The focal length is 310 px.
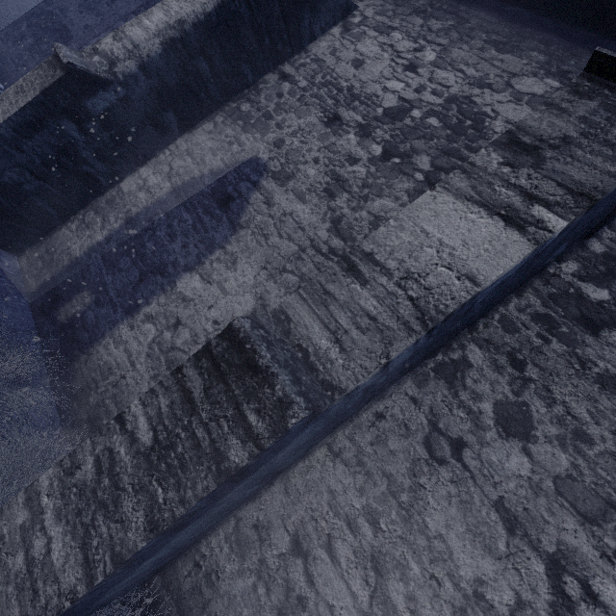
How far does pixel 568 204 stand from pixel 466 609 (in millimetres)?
2424

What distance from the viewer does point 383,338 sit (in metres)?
1.53

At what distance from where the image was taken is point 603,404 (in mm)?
2096

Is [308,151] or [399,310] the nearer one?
[399,310]

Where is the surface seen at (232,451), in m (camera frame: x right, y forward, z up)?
(-0.33, 1.34, -0.63)

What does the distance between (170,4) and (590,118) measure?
4.46 metres

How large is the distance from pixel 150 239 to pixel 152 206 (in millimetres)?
512

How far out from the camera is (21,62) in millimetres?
8312

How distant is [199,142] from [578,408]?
4.87m

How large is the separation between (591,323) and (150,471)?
3.02 m

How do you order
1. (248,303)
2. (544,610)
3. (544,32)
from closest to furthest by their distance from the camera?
(544,610) < (248,303) < (544,32)

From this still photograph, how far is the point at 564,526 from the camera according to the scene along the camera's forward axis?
192cm

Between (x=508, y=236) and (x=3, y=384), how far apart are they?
389 centimetres

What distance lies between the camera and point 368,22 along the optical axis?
4223 mm

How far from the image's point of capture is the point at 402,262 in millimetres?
1649

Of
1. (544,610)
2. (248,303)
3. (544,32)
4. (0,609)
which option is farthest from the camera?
(544,32)

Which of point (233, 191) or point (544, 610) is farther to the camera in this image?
point (233, 191)

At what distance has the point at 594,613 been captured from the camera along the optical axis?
176 centimetres

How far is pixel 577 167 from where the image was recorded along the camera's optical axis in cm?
161

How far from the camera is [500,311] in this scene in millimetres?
2469

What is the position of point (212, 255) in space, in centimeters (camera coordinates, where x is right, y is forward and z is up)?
(-105, 339, 58)

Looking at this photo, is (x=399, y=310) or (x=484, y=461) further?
(x=484, y=461)

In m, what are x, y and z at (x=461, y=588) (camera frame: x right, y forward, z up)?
(0.96, 1.93, -1.76)
